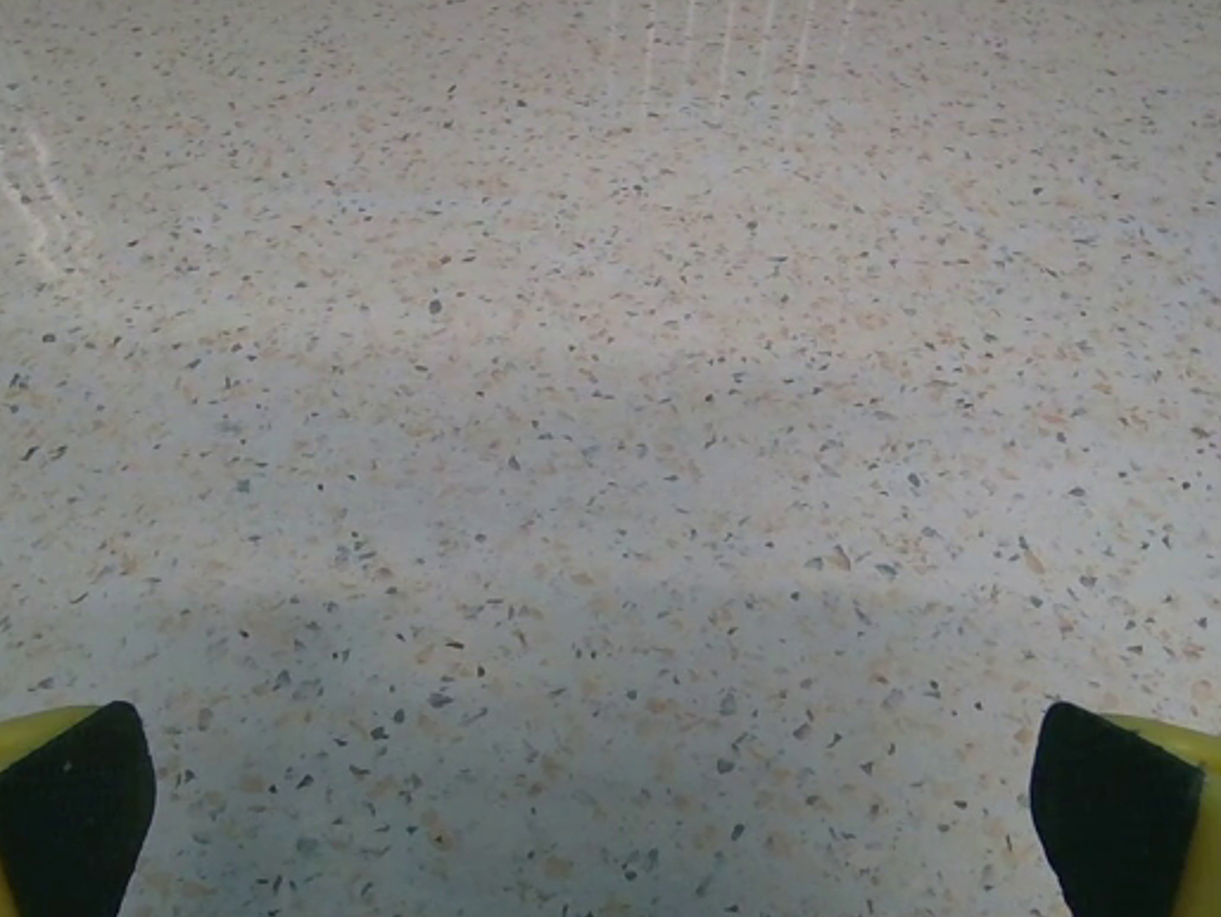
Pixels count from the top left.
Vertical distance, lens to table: 163 mm.
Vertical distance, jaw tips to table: 71 mm.
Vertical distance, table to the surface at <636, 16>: 0 mm.
